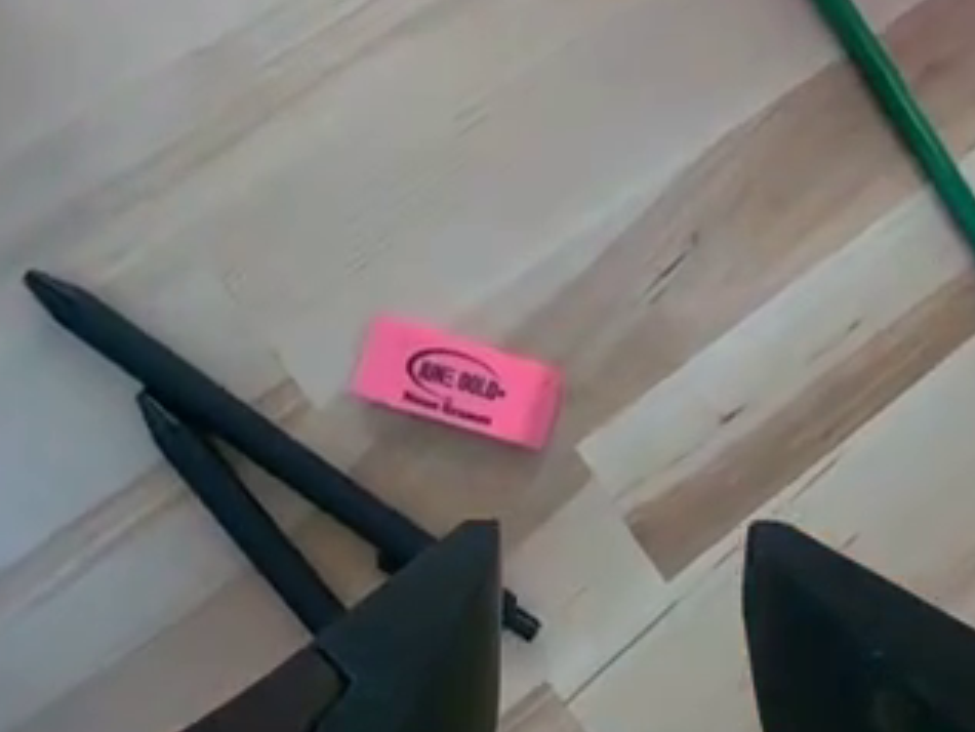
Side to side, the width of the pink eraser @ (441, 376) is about 0.8 inches.
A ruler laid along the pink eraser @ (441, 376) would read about 2.0 inches.
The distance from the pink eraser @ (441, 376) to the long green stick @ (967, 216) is 6.3 inches.
